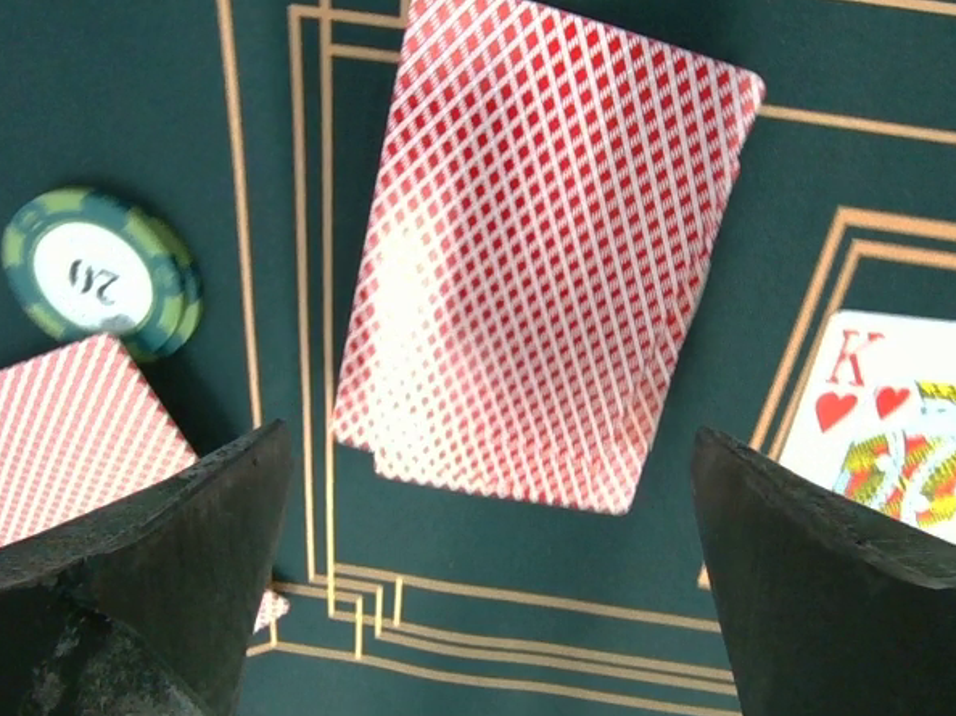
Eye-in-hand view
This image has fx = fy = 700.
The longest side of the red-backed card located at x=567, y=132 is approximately 4 inches.
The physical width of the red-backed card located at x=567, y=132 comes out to 3 inches.
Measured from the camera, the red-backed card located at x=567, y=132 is 5 inches away.
